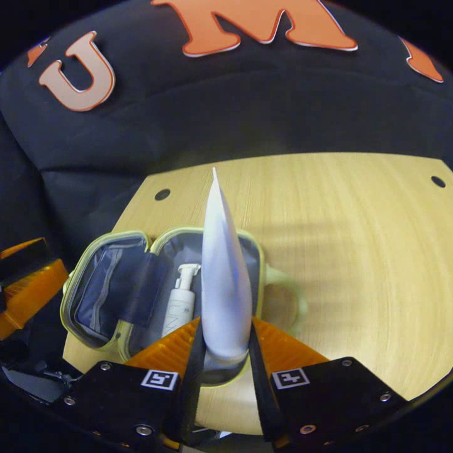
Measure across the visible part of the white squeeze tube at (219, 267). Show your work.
Actual size: about 2.4 cm
Endpoints: (201, 267), (246, 267)
Size in the image = 246 - 201 = 45 px
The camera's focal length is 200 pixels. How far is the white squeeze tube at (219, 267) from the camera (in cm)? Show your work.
Depth = focal length * actual size / size in the image = 200 * 2.4 / 45 = 10.7 cm
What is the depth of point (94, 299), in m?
0.356
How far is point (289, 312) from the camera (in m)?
0.302
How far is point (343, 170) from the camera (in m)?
0.463
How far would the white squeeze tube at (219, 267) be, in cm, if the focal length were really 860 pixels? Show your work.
Depth = focal length * actual size / size in the image = 860 * 2.4 / 45 = 45.9 cm
